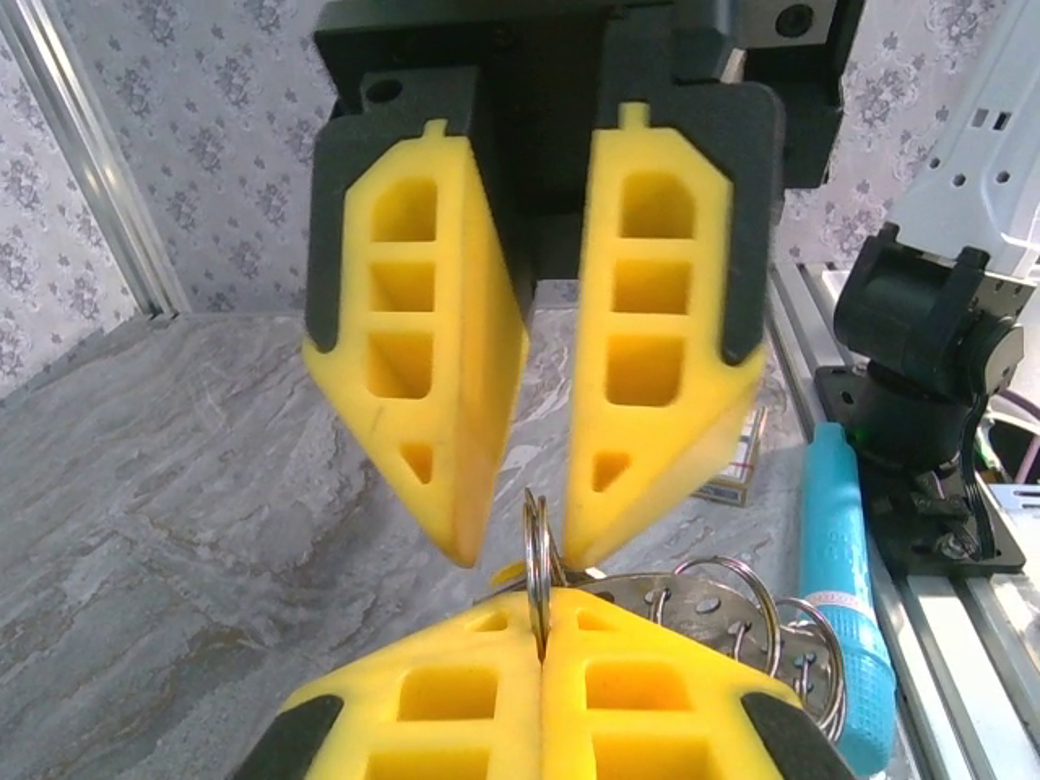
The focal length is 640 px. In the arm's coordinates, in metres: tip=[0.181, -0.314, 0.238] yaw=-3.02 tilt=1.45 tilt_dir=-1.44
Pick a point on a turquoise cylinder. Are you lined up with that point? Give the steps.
Turquoise cylinder: at (837, 569)
Going straight down, the gripper lands: below the image
Error right in the image ≈ 0.130 m
Error up in the image ≈ 0.159 m
Image right, in the arm's axes = (cos(yaw), sin(yaw)) = (cos(-3.02), sin(-3.02)) = (-0.993, -0.121)
Image up, in the arm's axes = (-sin(yaw), cos(yaw)) = (0.121, -0.993)
Move = error right · image right + error up · image up = 0.130 · (-0.993, -0.121) + 0.159 · (0.121, -0.993) = (-0.110, -0.174) m
Goal = tip + move = (0.181, -0.314) + (-0.110, -0.174) = (0.071, -0.488) m
Length of the move = √((-0.110)² + (-0.174)²) = 0.206 m
Lined up (within 0.02 m)? 0.206 ≥ 0.02, so no
